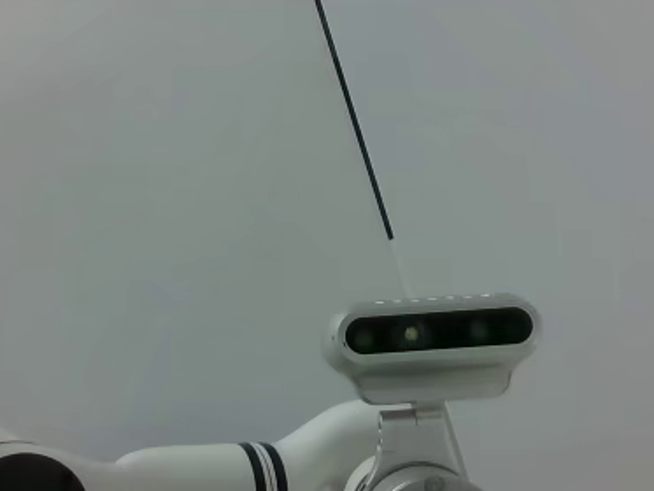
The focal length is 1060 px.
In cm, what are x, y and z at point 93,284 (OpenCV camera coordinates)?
(-17.9, 3.0, 80.9)

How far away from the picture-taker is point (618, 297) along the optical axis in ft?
2.563

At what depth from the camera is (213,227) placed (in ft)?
2.645

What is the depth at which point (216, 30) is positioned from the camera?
817mm

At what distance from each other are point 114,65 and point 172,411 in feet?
0.883

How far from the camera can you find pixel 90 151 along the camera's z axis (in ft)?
2.681

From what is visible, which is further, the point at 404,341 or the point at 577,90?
the point at 577,90

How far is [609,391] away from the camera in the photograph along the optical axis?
2.548 feet

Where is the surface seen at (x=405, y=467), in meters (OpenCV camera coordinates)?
(0.035, 0.100, 0.475)

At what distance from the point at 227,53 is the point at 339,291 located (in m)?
0.201

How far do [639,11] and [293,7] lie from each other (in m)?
0.253

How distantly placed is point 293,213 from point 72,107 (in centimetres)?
19.0

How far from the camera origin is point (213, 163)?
81.0cm

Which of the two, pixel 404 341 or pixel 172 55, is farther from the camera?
pixel 172 55

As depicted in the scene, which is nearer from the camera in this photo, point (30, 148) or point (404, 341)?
point (404, 341)

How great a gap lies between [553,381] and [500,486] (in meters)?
0.086

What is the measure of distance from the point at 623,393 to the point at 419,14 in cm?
31.7

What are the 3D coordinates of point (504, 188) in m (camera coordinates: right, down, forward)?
(0.131, -0.042, 0.793)

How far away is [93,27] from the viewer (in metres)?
0.824

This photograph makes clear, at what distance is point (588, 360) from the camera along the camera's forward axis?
0.779m

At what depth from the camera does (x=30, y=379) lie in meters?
0.806
